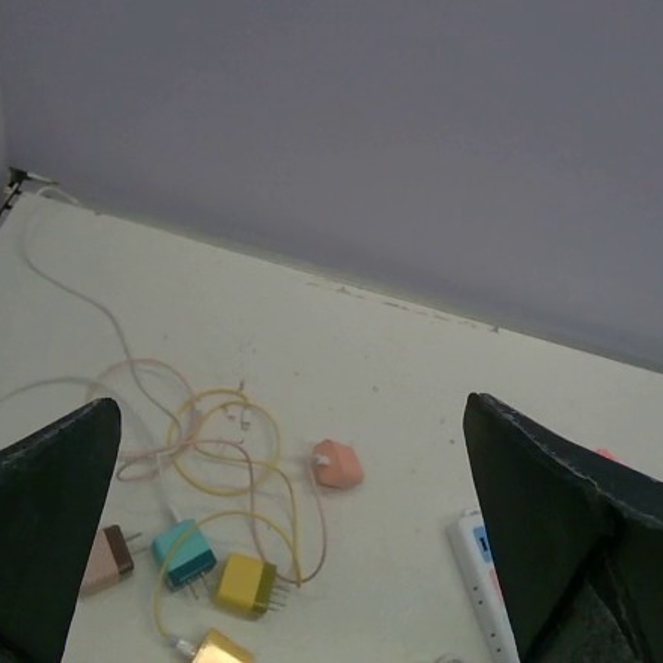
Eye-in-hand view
Would moving the gripper 0.07 m in its pointing direction leave it still before the plug at (193, 558)?

Yes

sideways move needed to align with the plug at (193, 558) in m?

0.102 m to the left

